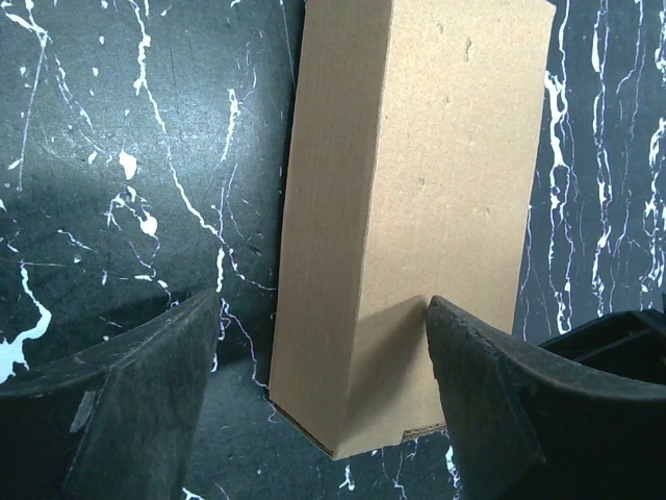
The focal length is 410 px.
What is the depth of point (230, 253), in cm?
16.4
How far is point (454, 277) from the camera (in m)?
0.155
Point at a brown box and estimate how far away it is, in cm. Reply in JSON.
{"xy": [419, 96], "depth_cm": 13.4}
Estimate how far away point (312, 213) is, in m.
0.153
